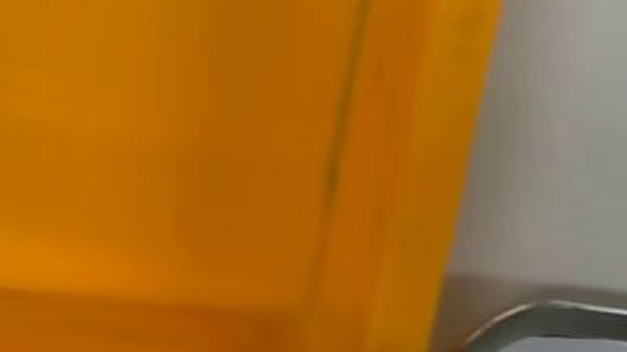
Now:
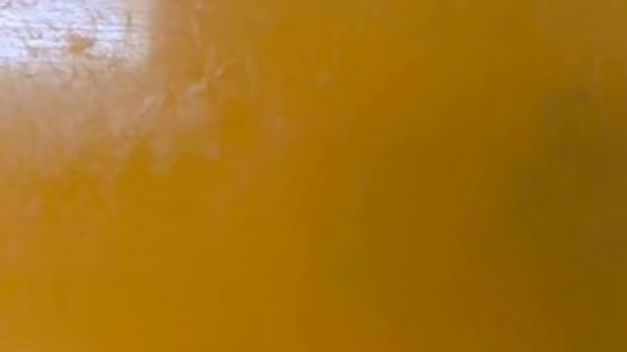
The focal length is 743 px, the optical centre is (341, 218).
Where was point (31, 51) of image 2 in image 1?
out of view
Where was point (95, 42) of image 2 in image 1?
out of view
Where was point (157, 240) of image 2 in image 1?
out of view
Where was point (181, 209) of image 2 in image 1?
out of view
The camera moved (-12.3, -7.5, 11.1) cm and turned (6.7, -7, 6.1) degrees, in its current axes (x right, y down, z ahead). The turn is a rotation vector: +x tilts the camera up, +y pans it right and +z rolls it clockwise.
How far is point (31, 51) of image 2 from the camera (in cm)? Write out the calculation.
Match in image 1: out of view, so can't triangulate
Depth ≈ 10.2 cm
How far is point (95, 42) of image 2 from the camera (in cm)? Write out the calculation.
Match in image 1: out of view, so can't triangulate
Depth ≈ 10.2 cm
